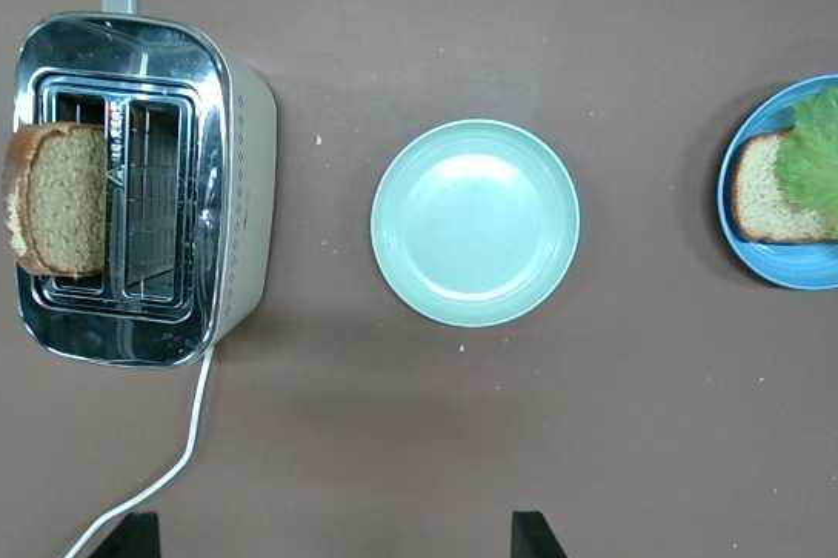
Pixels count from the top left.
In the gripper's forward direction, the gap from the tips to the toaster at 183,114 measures 26 cm.
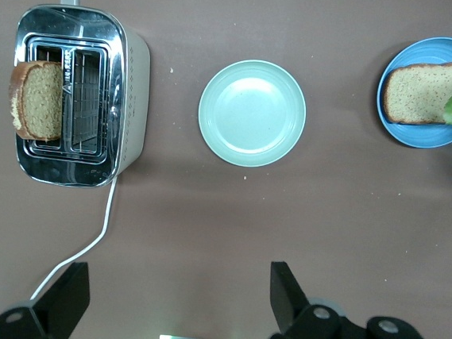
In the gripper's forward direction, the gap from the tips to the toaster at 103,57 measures 26 cm.
